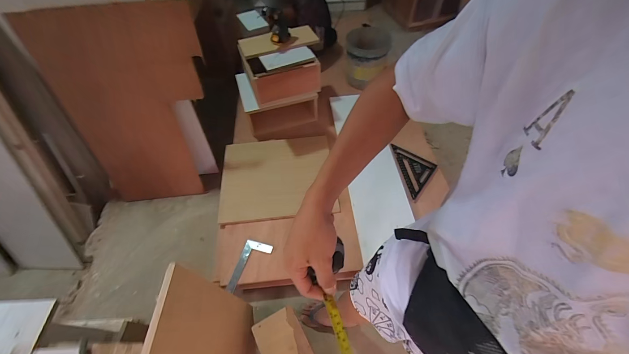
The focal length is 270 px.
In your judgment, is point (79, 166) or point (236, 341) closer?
point (236, 341)

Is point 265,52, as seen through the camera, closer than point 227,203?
No

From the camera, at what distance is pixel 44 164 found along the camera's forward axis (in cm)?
157.7

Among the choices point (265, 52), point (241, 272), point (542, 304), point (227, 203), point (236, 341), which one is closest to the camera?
point (542, 304)

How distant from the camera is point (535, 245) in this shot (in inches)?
9.63

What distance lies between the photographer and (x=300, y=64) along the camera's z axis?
1523mm

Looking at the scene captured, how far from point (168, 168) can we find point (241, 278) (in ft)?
2.920

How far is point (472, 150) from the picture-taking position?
0.327 metres

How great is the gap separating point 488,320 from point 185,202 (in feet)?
5.308

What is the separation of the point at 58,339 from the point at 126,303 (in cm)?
46.4

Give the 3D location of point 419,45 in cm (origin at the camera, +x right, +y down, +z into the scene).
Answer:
(13.6, -17.1, 34.6)

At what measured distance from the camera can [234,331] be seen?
1.086m

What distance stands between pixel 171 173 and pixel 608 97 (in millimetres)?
1860

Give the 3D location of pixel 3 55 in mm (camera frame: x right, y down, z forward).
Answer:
(-1517, -591, 1298)

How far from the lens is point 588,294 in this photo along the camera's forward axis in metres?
0.207

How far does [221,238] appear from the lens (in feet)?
4.400

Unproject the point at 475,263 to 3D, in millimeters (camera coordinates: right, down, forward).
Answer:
(212, 114, 351)

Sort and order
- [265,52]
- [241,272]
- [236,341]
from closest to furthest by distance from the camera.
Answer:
1. [236,341]
2. [241,272]
3. [265,52]

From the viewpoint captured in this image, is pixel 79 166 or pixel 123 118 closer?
pixel 123 118

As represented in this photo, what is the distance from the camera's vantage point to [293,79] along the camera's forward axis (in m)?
1.552

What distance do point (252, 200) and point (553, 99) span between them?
130.7 centimetres

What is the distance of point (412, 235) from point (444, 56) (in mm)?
282

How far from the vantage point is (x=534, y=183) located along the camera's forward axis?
225mm
